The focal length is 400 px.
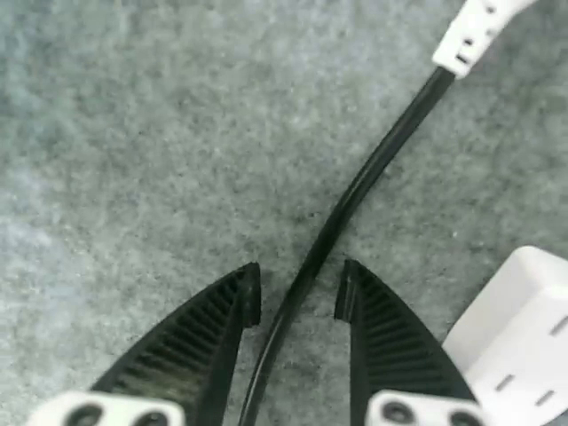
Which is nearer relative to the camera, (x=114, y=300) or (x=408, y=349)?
(x=408, y=349)

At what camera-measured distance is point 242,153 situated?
0.338ft

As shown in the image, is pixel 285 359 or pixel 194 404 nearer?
pixel 194 404

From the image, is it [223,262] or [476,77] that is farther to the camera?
[223,262]

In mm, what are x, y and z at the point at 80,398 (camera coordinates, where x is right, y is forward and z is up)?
(-39, 74, -34)

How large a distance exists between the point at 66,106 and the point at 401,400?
4.06 inches

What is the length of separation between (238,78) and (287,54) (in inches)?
0.52

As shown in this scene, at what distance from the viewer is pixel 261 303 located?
0.118 metres

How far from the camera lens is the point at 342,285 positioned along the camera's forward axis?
110 millimetres

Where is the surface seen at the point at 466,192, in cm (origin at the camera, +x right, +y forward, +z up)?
(4.4, 10.2, 0.5)

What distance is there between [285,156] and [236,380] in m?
0.074

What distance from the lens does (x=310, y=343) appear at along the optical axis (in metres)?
0.121

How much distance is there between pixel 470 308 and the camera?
0.370 ft

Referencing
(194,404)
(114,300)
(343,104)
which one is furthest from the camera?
(114,300)

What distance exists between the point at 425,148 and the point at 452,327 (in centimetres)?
5.4

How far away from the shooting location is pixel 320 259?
109 mm

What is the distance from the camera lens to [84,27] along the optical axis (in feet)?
0.313

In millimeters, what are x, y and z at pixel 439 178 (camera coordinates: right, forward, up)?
(37, 102, 9)

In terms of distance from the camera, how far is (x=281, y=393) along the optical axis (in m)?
0.128

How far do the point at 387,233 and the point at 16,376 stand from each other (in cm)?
12.8

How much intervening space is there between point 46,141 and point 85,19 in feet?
0.108

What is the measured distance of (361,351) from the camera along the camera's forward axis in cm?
9.0

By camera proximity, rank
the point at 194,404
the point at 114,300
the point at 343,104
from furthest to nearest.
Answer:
1. the point at 114,300
2. the point at 343,104
3. the point at 194,404
